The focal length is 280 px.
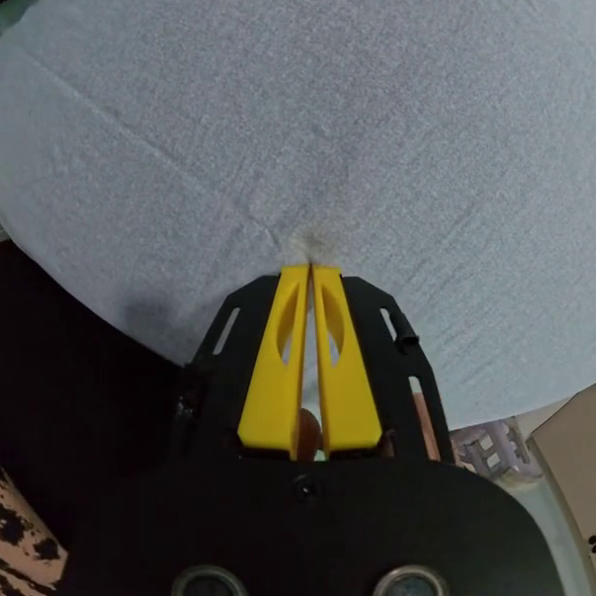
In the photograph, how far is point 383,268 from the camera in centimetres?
14.3

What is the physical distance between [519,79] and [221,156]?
0.164 metres

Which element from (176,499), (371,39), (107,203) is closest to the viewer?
(176,499)

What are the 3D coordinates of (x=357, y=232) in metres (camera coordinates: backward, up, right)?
(-0.135, 0.033, 0.030)

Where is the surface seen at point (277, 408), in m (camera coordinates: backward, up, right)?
(-0.068, -0.028, -0.006)

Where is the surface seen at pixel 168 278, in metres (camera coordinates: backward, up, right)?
(-0.159, 0.011, -0.079)

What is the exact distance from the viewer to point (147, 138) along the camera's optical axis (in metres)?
0.122

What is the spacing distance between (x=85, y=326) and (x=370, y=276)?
0.202 m

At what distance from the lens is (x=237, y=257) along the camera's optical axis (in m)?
0.148

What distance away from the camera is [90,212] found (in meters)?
0.144

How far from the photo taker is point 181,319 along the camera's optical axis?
6.79 inches

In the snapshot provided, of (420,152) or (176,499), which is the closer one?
(176,499)

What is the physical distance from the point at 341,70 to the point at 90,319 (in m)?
0.229

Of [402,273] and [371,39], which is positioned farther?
[402,273]

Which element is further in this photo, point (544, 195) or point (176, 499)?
point (544, 195)

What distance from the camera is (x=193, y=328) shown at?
0.175 metres

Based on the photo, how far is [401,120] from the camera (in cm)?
10.7

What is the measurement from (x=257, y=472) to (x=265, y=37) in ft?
0.537

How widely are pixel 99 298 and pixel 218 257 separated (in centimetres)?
10.8

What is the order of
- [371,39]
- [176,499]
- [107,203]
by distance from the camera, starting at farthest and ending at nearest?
[107,203] > [371,39] > [176,499]

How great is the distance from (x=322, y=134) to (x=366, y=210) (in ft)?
0.138

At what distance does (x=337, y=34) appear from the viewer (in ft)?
0.299

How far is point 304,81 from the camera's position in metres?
0.104
